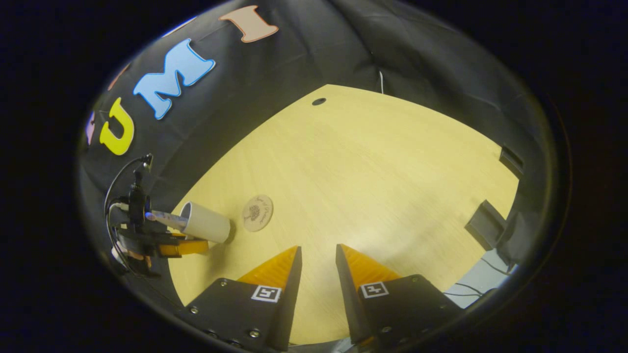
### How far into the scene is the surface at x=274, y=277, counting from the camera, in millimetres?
Depth: 93 millimetres.

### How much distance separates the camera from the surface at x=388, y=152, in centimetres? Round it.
Roughly 28 centimetres from the viewpoint.

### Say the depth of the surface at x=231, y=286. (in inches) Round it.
Estimated at 3 inches.

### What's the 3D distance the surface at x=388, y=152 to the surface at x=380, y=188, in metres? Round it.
Just about 0.09 metres.

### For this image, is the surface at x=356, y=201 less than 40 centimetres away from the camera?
Yes

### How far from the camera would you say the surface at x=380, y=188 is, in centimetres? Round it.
The camera is 26 centimetres from the surface at x=380, y=188.

